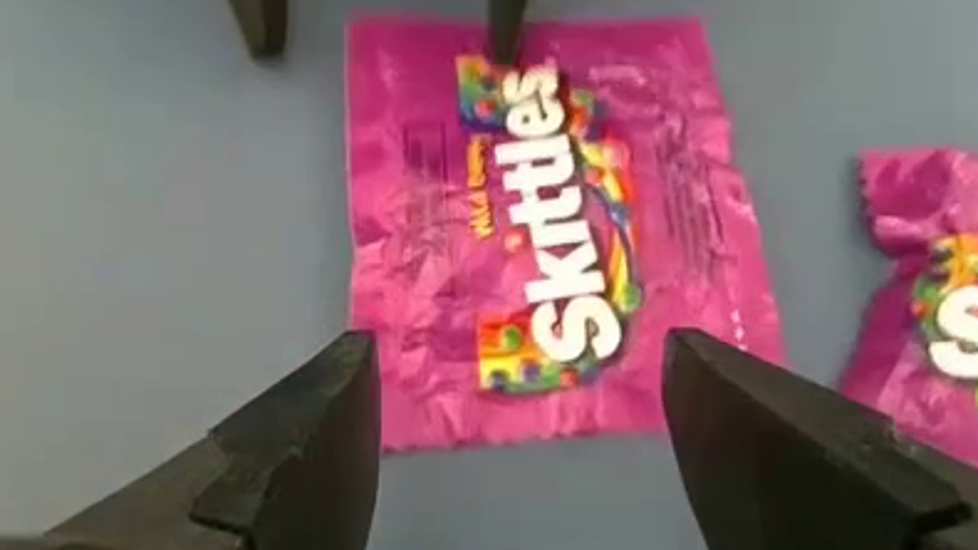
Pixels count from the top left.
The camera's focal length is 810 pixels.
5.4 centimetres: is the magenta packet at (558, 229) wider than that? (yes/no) yes
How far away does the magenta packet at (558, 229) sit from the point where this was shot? 5.6 inches
